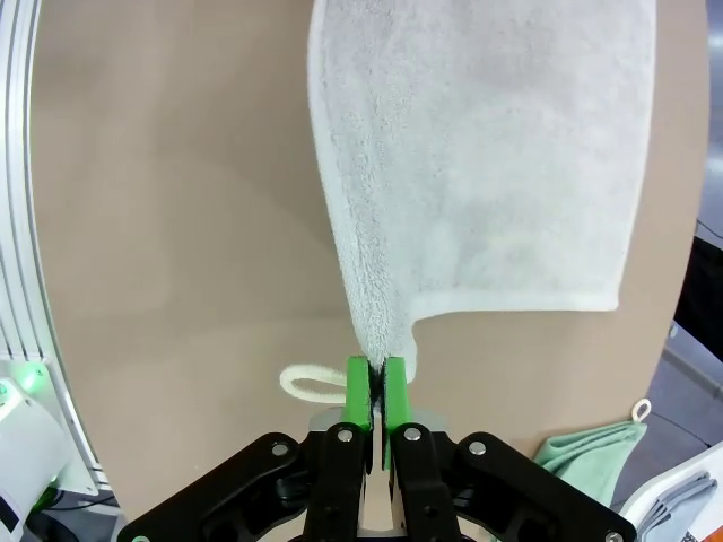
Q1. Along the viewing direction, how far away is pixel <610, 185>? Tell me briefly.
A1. Approximately 29.3cm.

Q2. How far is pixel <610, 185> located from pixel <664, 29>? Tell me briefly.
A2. Best guess: 17.9cm.

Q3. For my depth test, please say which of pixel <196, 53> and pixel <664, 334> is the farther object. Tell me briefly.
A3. Pixel <664, 334>, I'd say.

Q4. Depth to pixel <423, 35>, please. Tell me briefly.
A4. Roughly 23.6cm from the viewpoint.

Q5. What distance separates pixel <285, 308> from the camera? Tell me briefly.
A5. About 28.5cm.

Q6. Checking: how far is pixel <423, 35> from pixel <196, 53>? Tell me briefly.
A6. Roughly 14.8cm in a straight line.

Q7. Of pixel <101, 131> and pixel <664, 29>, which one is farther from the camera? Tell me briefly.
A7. Pixel <664, 29>, by depth.

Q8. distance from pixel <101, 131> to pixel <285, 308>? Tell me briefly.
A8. Roughly 18.0cm in a straight line.

